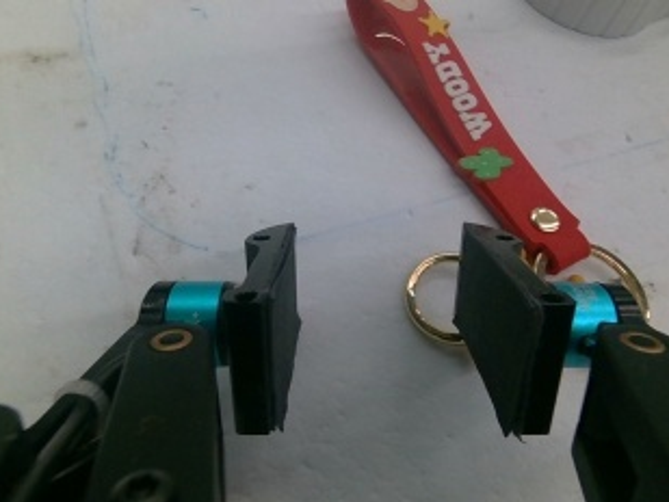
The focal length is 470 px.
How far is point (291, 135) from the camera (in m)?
0.136
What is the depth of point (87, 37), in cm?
14.3
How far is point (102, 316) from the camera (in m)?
0.105
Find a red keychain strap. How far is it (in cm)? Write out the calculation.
Location: (403, 33)
Edge pixels: (440, 148), (492, 110)
Apparent size = sqrt((492 - 440)**2 + (148 - 110)**2) = 64 px
True size ~ 1.9 cm
Depth = focal length * true size / apparent size = 470 * 1.9 / 64 = 14.0 cm
